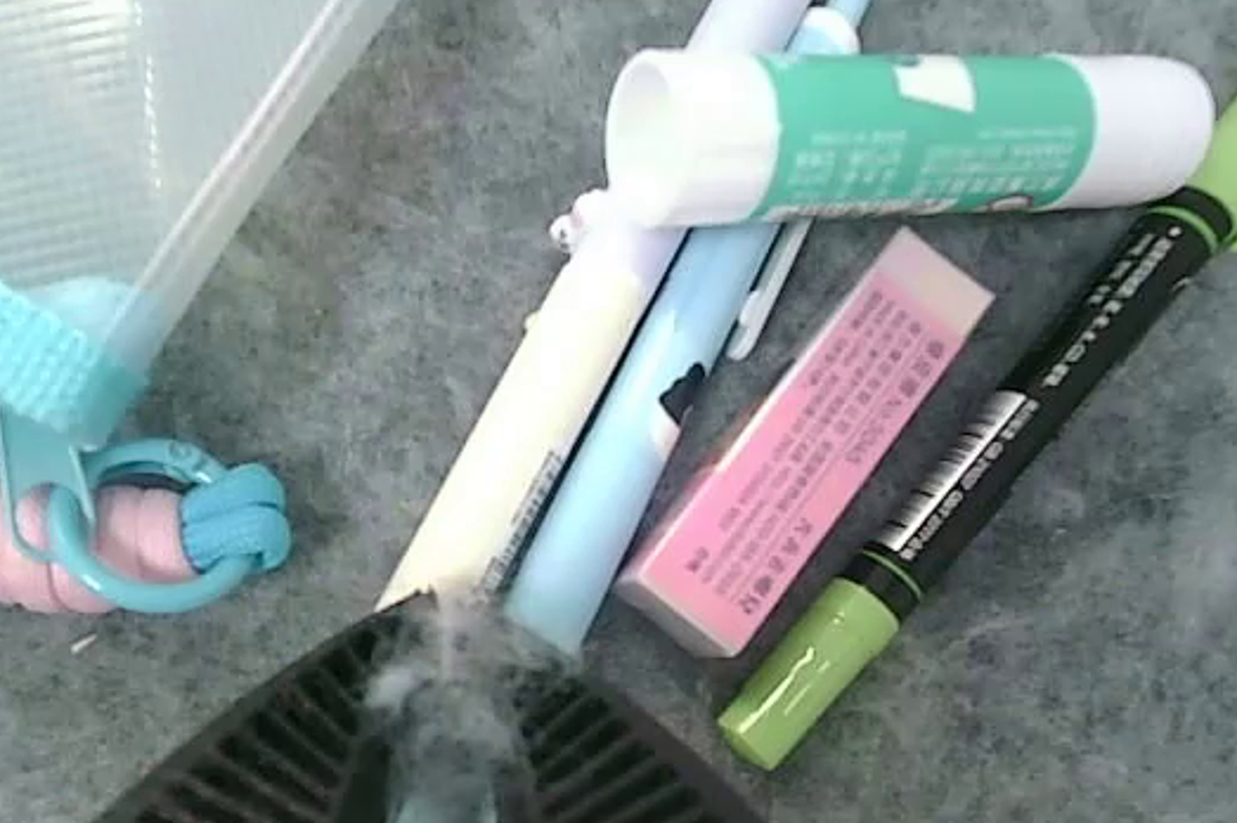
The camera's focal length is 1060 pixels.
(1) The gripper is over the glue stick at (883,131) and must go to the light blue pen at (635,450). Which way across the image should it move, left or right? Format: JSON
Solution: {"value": "left"}
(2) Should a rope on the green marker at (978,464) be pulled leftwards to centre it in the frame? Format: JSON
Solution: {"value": "yes"}
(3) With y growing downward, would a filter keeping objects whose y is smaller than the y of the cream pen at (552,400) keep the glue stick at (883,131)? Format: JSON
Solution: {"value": "yes"}
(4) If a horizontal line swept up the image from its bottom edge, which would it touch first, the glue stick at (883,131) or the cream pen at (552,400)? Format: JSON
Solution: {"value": "the cream pen"}
